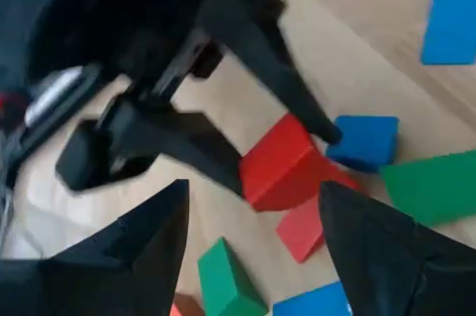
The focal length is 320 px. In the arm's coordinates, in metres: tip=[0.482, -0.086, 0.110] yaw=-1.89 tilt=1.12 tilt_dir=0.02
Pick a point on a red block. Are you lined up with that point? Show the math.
Red block: pixel (278, 163)
Spot straight below the gripper: (361, 273)
Error right in the picture ≈ 0.002 m
Error up in the picture ≈ 0.021 m
Picture right, in the arm's axes = (cos(yaw), sin(yaw)) = (cos(-1.89), sin(-1.89)) = (-0.314, -0.949)
Picture up, in the arm's axes = (-sin(yaw), cos(yaw)) = (0.949, -0.314)
Move = error right × picture right + error up × picture up = 0.002 × (-0.314, -0.949) + 0.021 × (0.949, -0.314) = (0.019, -0.008) m
New position = tip + move = (0.482, -0.086) + (0.019, -0.008) = (0.501, -0.094) m
Length of the move = √(0.019² + (-0.008)²) = 0.021 m
Lined up (within 0.02 m)? 0.021 ≥ 0.02, so no
